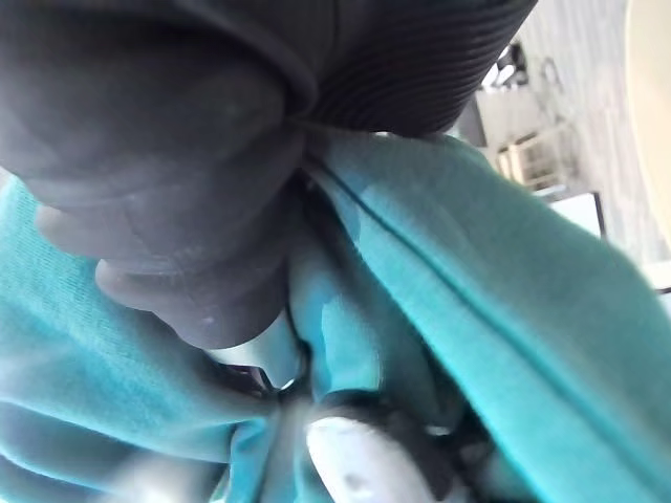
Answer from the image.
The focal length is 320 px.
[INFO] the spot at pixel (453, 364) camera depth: 6.7 cm.
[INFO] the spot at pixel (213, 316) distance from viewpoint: 6.8 cm.
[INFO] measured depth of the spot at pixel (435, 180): 6.4 cm.
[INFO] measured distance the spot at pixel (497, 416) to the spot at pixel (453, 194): 4.5 cm.
